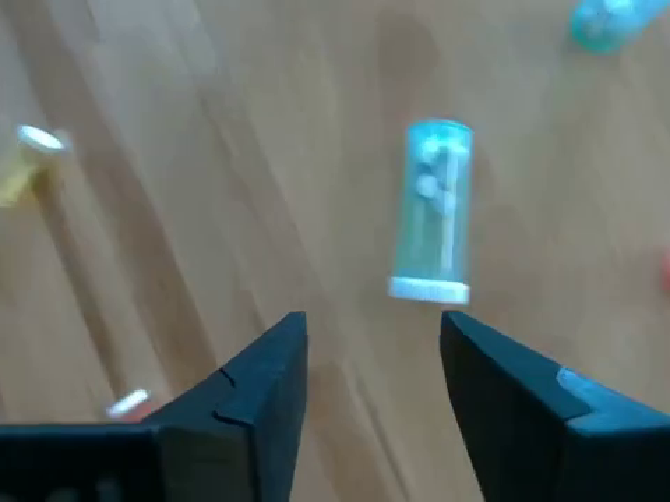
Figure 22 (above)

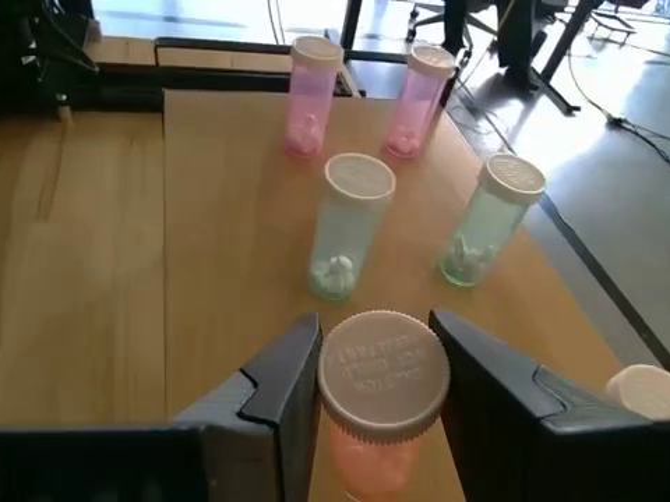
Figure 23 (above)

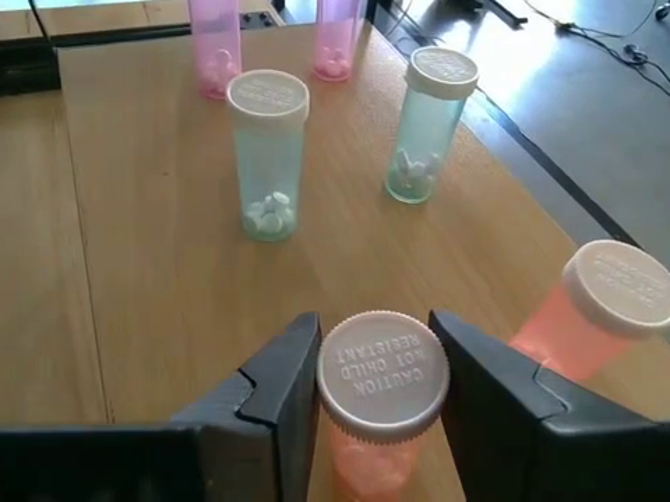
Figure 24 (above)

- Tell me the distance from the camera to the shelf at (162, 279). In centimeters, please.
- 16.8 cm.
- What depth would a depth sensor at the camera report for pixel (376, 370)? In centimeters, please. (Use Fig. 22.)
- The depth is 32.5 cm.
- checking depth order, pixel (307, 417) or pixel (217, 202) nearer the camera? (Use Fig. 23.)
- Pixel (307, 417) is nearer.
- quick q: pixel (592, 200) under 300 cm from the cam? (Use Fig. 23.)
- yes
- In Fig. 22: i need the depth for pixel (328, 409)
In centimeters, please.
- 32.8 cm from the camera.
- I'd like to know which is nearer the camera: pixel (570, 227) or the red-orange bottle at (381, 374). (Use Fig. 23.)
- Going with the red-orange bottle at (381, 374).
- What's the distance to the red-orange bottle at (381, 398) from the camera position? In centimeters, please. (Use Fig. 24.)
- The red-orange bottle at (381, 398) sits about 8.2 cm away.
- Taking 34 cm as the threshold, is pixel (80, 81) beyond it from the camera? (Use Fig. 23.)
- yes
